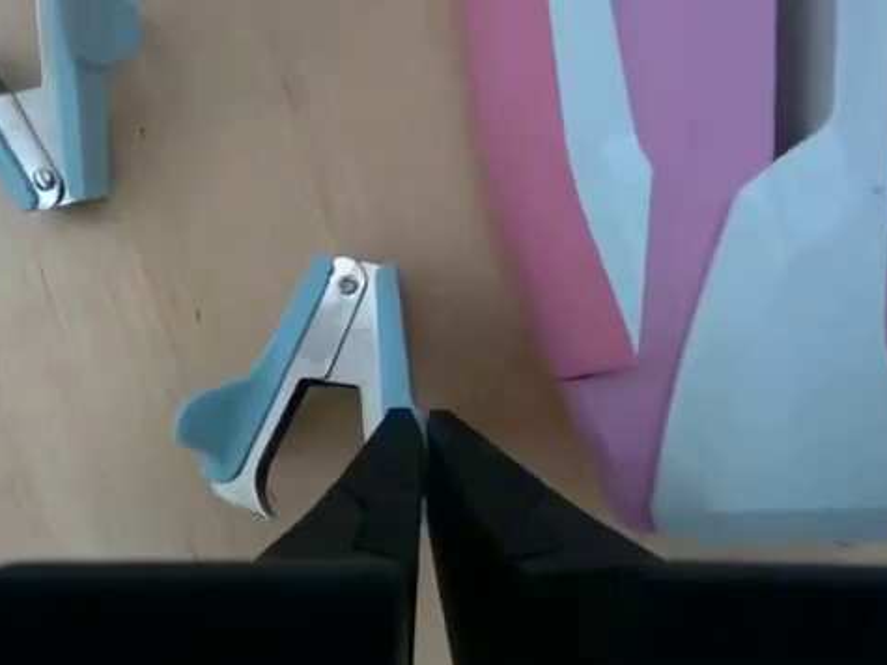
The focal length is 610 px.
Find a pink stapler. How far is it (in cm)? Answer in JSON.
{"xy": [703, 240], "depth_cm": 8.5}
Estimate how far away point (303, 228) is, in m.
0.139
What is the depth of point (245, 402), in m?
0.131
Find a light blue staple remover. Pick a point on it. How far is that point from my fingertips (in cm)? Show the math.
Where the fingertips would meet: at (425, 437), depth ≈ 10.9 cm
Light blue staple remover: at (338, 344), depth ≈ 12.7 cm
Forward = object depth − fingertip depth = 12.7 − 10.9 = 1.8 cm
Right of the fingertips ≈ -1.6 cm
Down from the fingertips ≈ -1.6 cm
Straight-line distance = √(forward² + right² + down²) = √(1.8² + (-1.6)² + (-1.6)²) = 2.9 cm
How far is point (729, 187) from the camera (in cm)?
8.5
